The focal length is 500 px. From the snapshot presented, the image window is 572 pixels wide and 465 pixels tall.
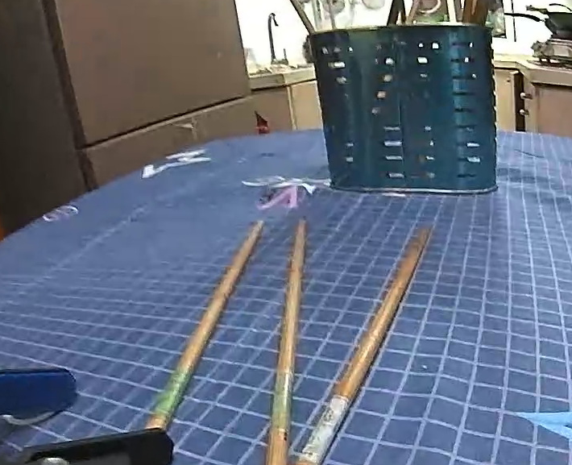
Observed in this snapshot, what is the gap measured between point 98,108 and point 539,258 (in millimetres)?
821

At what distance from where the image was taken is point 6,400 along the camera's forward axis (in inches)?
6.47

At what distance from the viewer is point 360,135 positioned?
1.331 feet

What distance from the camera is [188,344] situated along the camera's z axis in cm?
21.8

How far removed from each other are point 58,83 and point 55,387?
806mm

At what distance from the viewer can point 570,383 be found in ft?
0.52

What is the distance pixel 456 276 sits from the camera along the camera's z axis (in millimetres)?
251

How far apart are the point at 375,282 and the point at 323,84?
221 millimetres

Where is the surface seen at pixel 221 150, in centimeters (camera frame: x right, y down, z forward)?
(-9.3, -12.5, 73.3)

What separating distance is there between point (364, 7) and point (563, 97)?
2.23 metres

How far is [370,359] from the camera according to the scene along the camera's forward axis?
187 millimetres

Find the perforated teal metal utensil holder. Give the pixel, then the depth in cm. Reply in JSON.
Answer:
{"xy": [405, 107], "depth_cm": 38.2}

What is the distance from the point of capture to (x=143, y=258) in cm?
34.4

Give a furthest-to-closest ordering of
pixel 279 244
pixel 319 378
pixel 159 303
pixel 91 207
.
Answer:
pixel 91 207
pixel 279 244
pixel 159 303
pixel 319 378

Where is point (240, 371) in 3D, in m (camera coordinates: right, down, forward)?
(-0.019, 0.056, 0.195)

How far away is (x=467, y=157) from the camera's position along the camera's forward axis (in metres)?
0.38

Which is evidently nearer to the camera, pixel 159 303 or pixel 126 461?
pixel 126 461

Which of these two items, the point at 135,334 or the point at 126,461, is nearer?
the point at 126,461

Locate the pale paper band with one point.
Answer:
[324, 428]
